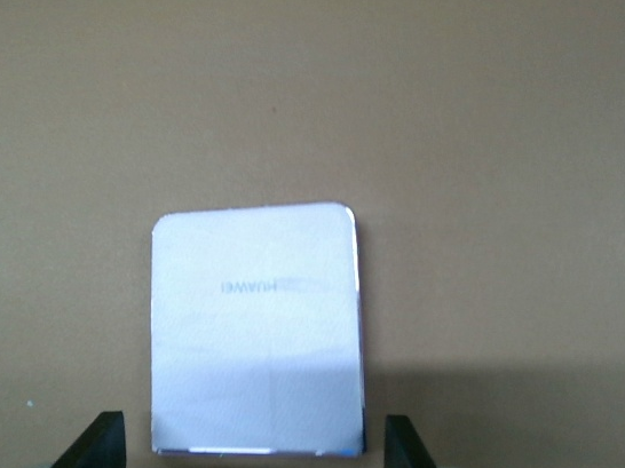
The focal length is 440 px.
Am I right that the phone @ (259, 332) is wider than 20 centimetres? No
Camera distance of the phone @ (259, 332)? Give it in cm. 15.5
